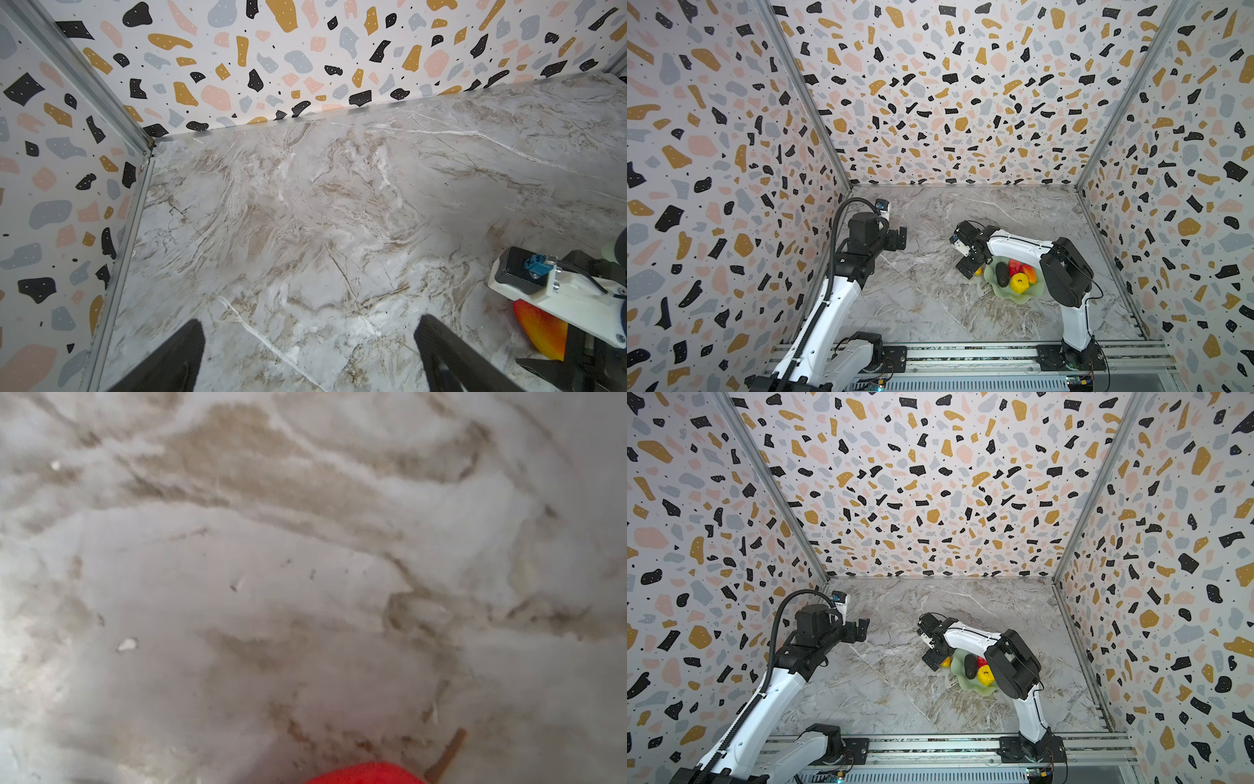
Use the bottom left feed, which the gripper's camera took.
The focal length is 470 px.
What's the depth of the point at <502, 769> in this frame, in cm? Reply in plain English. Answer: The point at <502, 769> sits 11.8 cm from the camera.
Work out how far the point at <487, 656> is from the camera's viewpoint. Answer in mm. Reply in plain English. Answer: Seen from the camera, the point at <487, 656> lies at a depth of 111 mm.
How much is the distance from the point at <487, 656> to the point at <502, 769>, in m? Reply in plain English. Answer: The segment joining the point at <487, 656> and the point at <502, 769> has a length of 0.028 m.
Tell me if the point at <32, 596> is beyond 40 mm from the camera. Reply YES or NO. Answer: YES.
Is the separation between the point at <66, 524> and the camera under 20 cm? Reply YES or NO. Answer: YES.
